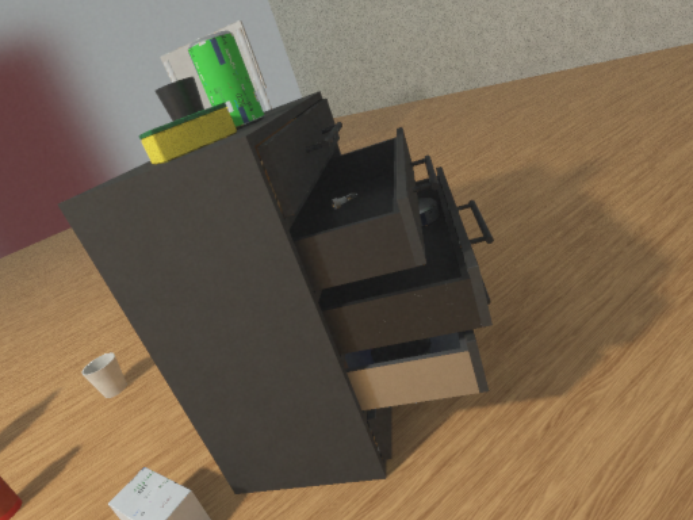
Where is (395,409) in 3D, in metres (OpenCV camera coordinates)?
(0.083, 0.254, 0.744)

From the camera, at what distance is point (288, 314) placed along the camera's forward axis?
0.522m

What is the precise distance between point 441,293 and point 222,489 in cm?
49.9

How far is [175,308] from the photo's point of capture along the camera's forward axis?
535mm

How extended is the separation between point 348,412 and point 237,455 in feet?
0.655

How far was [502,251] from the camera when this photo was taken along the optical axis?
3.642 feet

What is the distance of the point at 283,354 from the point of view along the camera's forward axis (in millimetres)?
549

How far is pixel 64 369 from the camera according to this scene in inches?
52.09

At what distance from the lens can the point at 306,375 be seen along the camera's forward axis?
22.09 inches

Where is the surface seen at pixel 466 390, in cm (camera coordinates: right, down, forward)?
(15.4, 16.9, 57.1)

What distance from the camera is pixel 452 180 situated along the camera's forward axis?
5.672 feet

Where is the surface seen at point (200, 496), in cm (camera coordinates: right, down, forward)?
(-24.0, 38.9, 70.3)

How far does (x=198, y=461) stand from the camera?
0.778 m

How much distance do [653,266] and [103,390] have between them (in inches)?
49.51

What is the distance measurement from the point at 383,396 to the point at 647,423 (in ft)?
1.125

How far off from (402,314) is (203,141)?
1.044ft

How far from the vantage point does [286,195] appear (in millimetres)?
476

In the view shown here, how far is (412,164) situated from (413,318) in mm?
311
